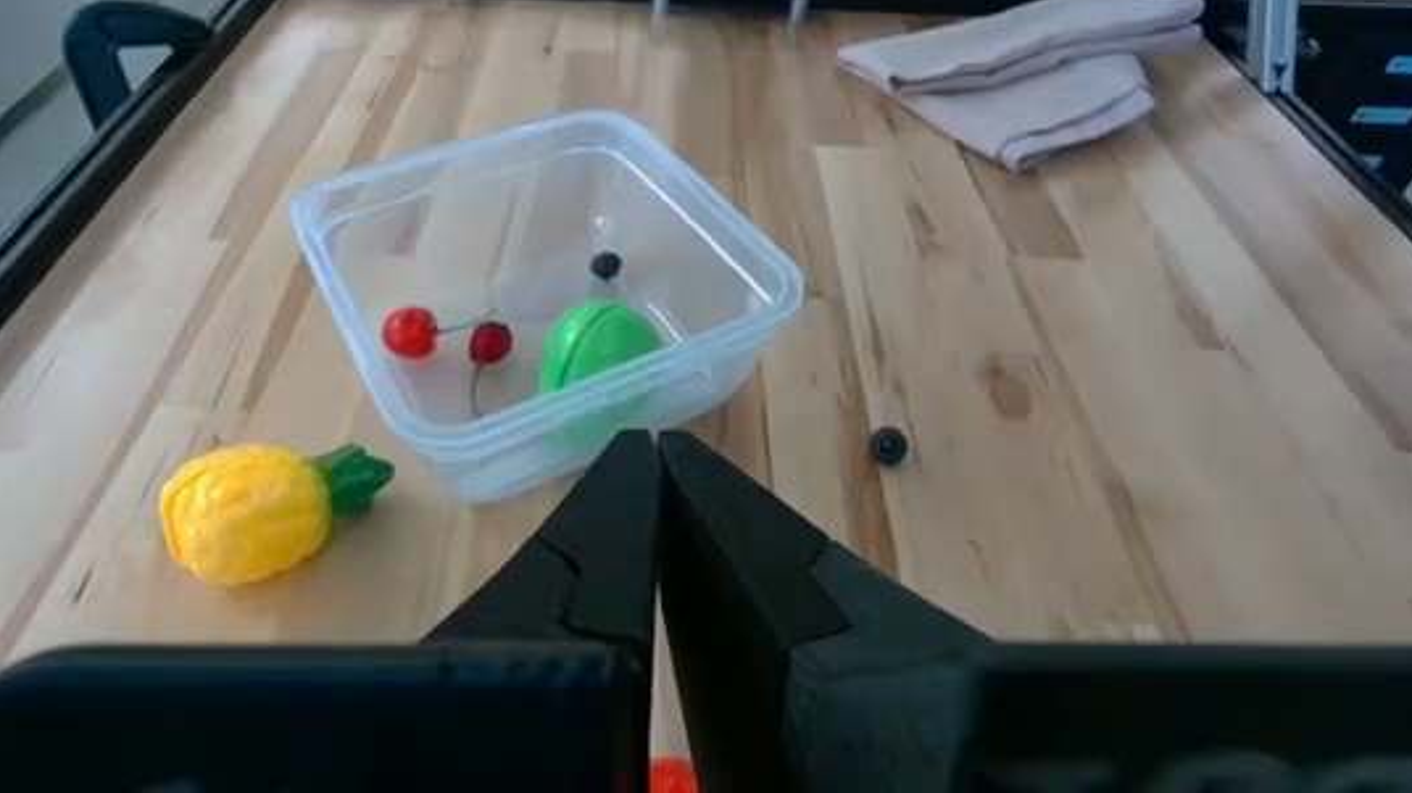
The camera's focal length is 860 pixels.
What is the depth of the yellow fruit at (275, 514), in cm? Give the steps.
Physical span ≈ 4.3 cm
Opposite edges: (275, 449), (275, 573)
Apparent span = 573 - 449 = 124 px
Depth = focal length * physical span / apparent span = 860 * 4.3 / 124 = 29.8 cm
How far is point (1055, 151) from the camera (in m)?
0.522
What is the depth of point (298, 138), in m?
0.531
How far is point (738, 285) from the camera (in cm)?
35.3
